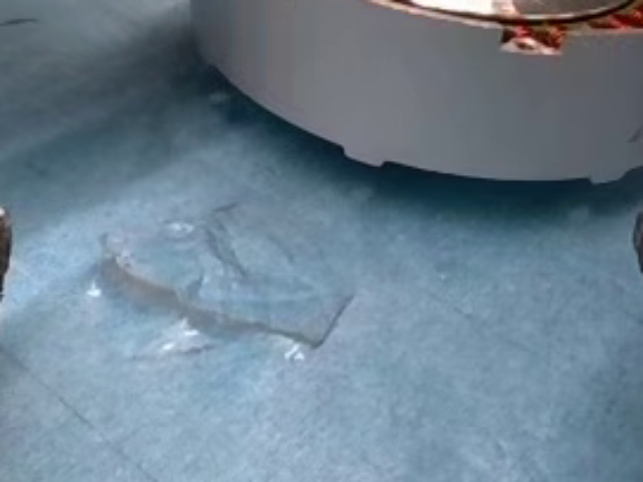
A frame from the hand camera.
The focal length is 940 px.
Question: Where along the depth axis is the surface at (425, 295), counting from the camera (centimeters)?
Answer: It's 12.8 centimeters away.

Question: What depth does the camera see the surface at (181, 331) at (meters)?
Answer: Estimated at 0.116 meters.

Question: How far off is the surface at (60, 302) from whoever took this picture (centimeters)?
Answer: Roughly 11.6 centimeters from the viewpoint.

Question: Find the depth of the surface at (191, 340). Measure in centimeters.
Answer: The surface at (191, 340) sits about 11.6 centimeters away.

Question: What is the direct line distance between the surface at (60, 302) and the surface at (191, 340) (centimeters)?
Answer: Looks like 1.7 centimeters.

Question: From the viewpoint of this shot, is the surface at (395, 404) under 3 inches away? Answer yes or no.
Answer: No

